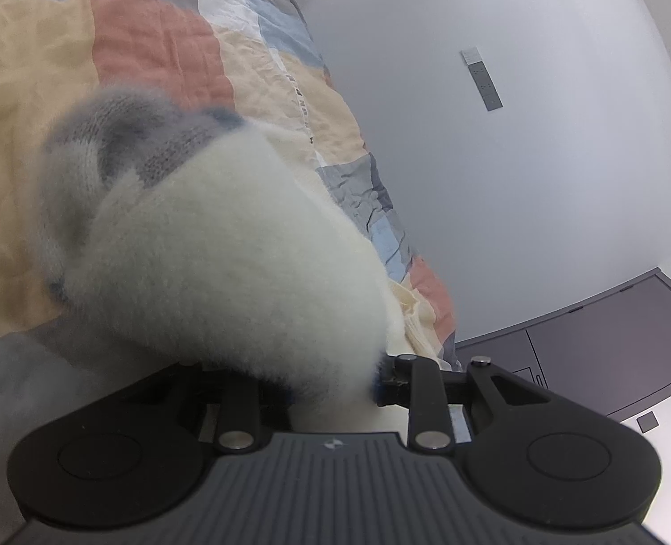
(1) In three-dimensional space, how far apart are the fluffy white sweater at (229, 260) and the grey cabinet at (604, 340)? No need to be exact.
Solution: About 193cm, straight-line.
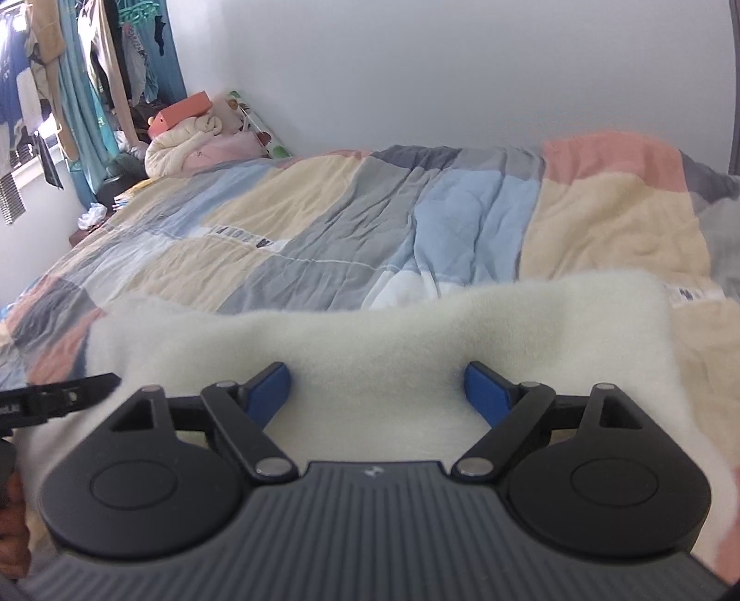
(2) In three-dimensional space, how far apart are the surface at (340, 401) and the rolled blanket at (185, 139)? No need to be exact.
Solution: About 189cm, straight-line.
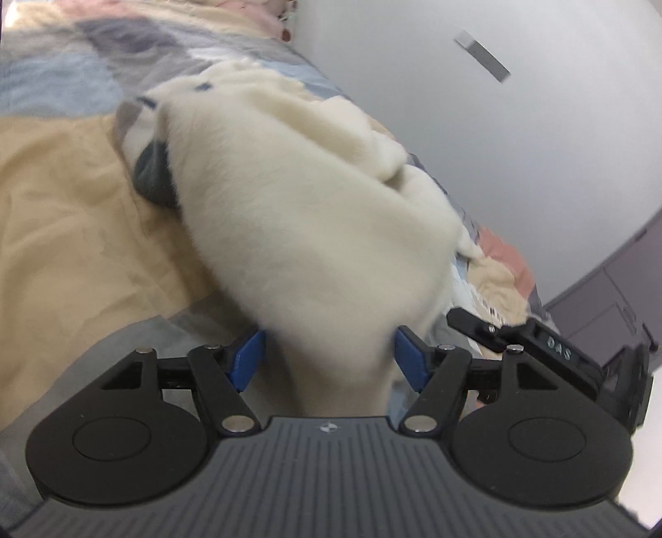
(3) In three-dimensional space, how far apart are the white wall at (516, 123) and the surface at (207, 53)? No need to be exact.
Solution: About 165cm, straight-line.
